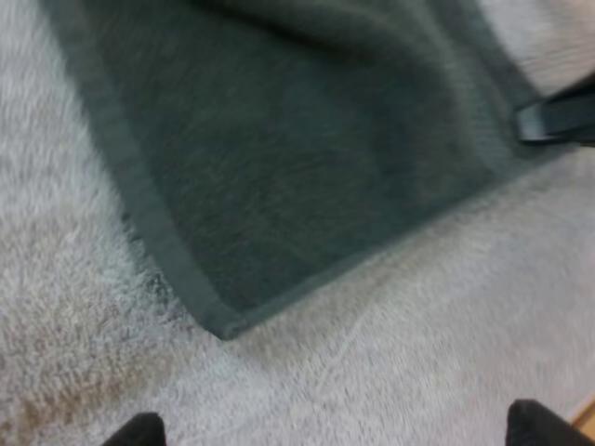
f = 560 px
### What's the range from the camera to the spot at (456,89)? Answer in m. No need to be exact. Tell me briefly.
The distance from the camera to the spot at (456,89) is 0.32 m.

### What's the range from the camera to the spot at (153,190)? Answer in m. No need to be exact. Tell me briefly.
The z-distance from the camera to the spot at (153,190) is 0.22 m.

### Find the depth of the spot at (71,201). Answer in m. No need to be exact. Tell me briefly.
Seen from the camera, the spot at (71,201) lies at a depth of 0.20 m.

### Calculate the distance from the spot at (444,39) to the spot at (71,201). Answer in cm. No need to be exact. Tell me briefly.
Measured in 3D, the distance from the spot at (444,39) to the spot at (71,201) is 22 cm.

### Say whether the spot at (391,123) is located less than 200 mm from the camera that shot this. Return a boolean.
False

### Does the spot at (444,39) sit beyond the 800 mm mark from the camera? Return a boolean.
False

